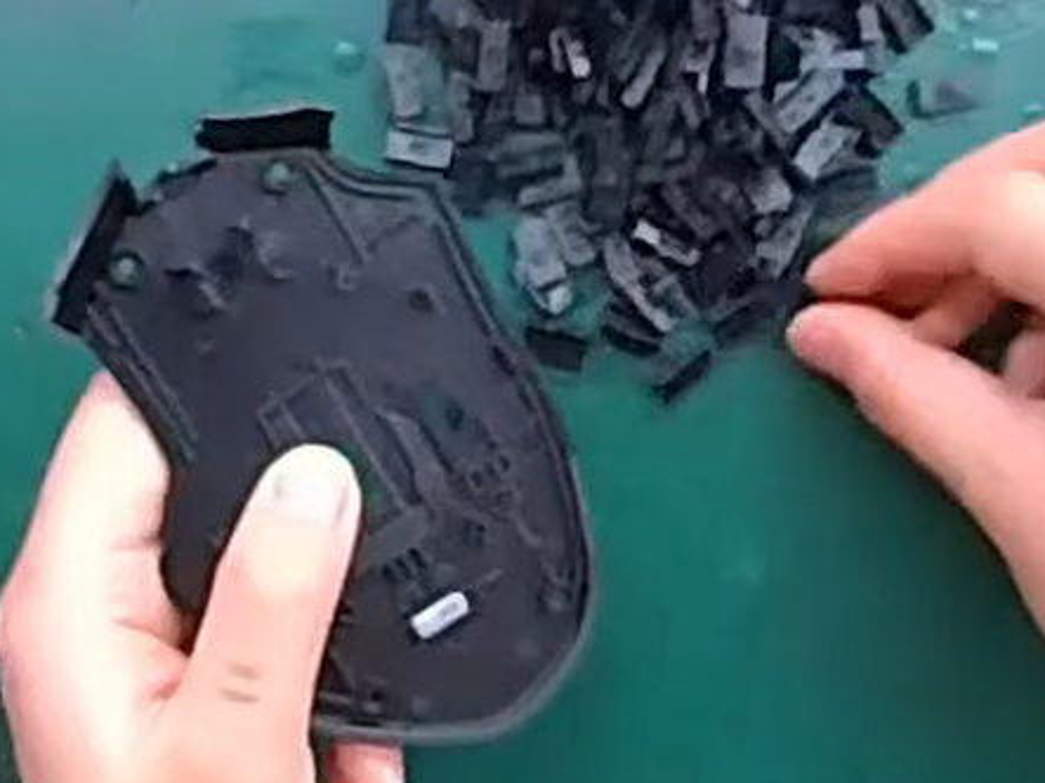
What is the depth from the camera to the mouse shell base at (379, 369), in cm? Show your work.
Edge pixels: (199, 122), (506, 733)
Physical span across the view ≈ 12.2 cm
Span in the image = √((506 − 199)² + (733 − 122)²) = 684 px
Focal length ≈ 1700 px
Depth = focal length × physical span / span in the image = 1700 × 12.2 / 684 = 30.3 cm
